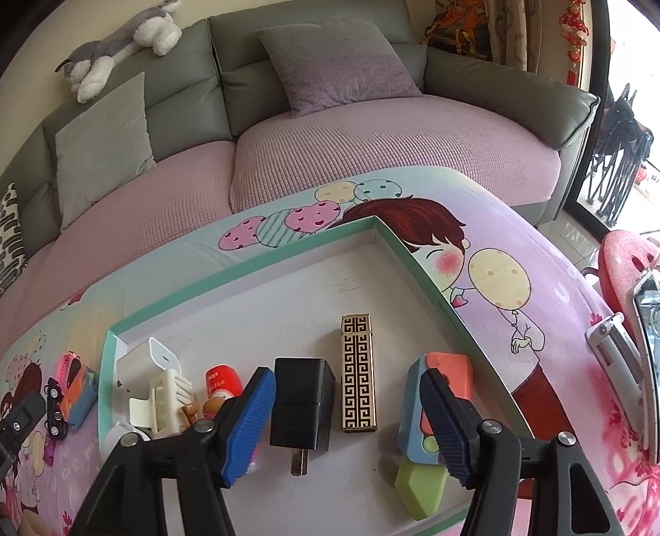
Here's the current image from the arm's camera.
Camera distance of the gold patterned lighter at (358, 373)? Report lengths in cm.
=> 15.9 centimetres
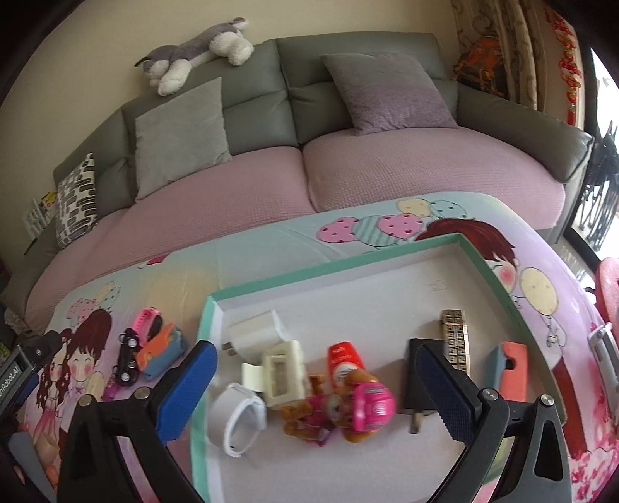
Camera distance of the tray at (480, 267)? Report lengths in cm.
=> 20.3 centimetres
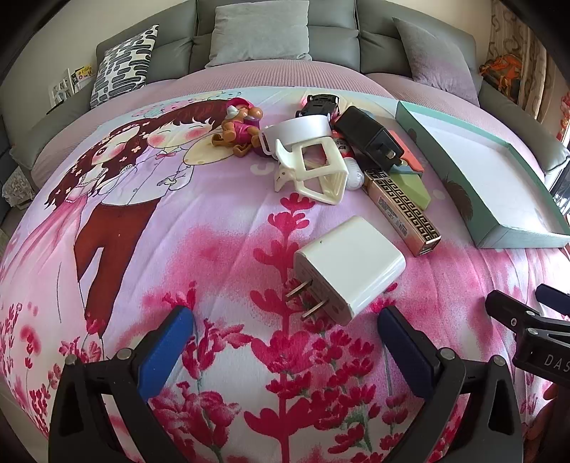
Camera distance of the patterned gold box at (403, 210)? Report lengths in cm.
=> 13.1 centimetres
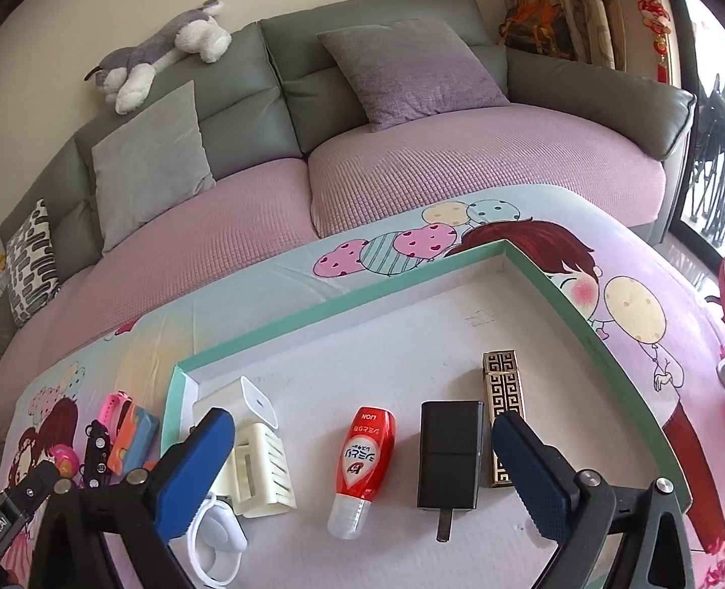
Camera distance of the grey sofa at (274, 80)? Report lengths in cm.
=> 77.6 centimetres
